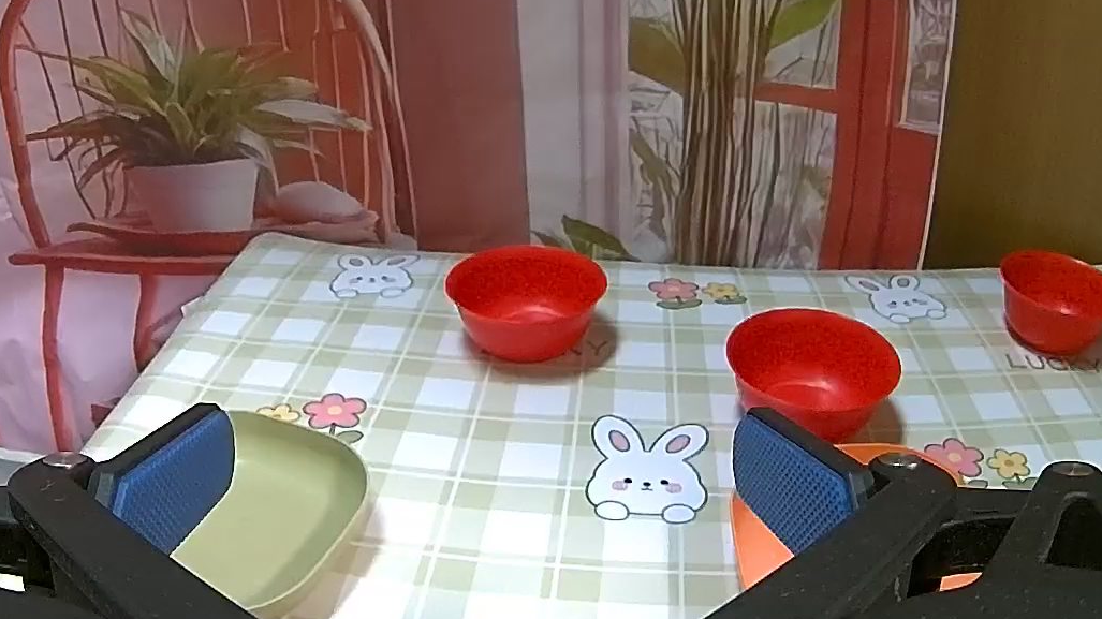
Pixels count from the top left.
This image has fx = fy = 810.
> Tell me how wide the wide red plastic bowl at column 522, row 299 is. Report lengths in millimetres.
100
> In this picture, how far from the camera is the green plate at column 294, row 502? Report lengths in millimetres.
436
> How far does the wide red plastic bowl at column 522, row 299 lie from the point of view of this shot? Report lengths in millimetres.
599
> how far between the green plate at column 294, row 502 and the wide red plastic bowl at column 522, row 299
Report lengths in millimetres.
237
